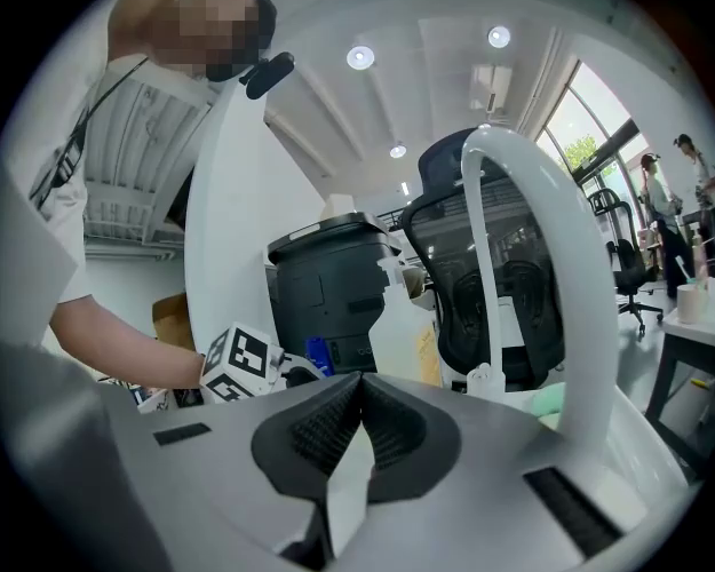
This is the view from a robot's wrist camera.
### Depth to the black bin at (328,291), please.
Roughly 639 millimetres.

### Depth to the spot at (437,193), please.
Roughly 472 millimetres.

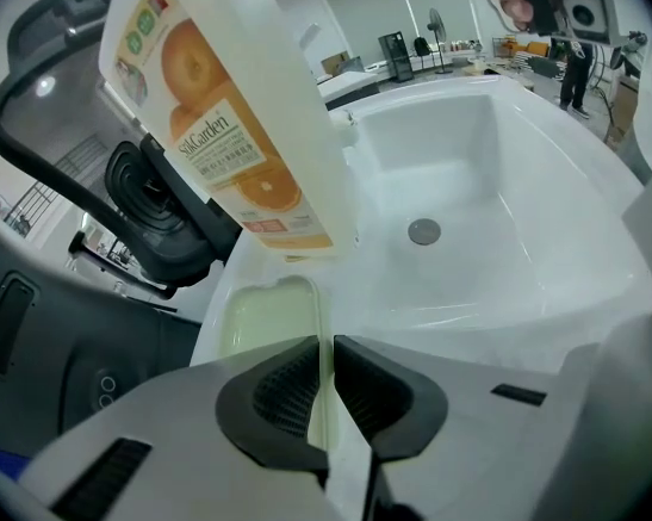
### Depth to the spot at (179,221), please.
Roughly 386 millimetres.

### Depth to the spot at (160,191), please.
Roughly 325 millimetres.

